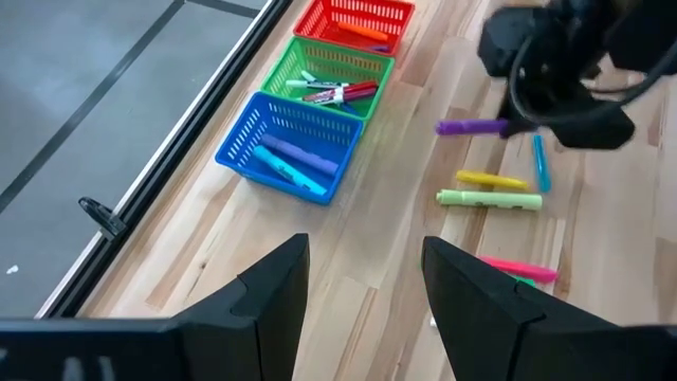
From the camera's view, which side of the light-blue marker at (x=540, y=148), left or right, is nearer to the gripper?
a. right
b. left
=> b
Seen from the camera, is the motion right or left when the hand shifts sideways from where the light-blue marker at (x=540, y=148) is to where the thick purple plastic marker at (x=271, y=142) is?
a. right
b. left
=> b
